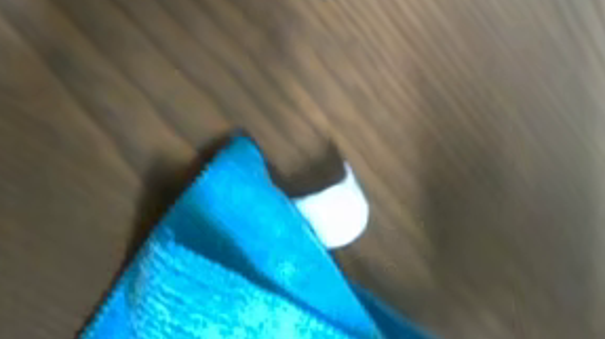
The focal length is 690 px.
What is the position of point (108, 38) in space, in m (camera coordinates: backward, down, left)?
(-0.209, -0.041, 0.060)

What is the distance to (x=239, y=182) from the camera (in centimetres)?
22.5

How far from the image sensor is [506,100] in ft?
1.120

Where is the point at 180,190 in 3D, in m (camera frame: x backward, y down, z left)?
(-0.230, 0.007, 0.042)

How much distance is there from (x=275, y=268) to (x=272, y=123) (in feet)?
0.203

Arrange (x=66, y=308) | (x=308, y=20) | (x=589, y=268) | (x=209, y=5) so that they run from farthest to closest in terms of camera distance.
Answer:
(x=589, y=268) → (x=308, y=20) → (x=209, y=5) → (x=66, y=308)

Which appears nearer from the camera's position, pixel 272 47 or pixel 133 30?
pixel 133 30

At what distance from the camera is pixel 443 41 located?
30.9 centimetres

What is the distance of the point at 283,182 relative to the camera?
258 millimetres

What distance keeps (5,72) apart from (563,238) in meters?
0.305

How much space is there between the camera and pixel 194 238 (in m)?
0.208

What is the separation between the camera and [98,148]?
0.689 feet

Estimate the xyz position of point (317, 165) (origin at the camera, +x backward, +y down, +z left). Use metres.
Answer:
(-0.268, -0.002, -0.005)

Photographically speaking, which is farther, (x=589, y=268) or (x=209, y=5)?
(x=589, y=268)

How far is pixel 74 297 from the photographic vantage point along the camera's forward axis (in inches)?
8.23

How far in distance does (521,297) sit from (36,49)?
275mm

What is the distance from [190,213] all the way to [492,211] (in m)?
0.180

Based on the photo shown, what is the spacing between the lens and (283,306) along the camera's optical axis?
0.208m

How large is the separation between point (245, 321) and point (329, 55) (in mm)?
114

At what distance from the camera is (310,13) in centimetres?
26.0

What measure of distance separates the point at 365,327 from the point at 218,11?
0.118 metres

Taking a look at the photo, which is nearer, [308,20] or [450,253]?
[308,20]

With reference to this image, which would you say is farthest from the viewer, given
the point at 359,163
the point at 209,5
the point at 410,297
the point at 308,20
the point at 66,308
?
the point at 410,297
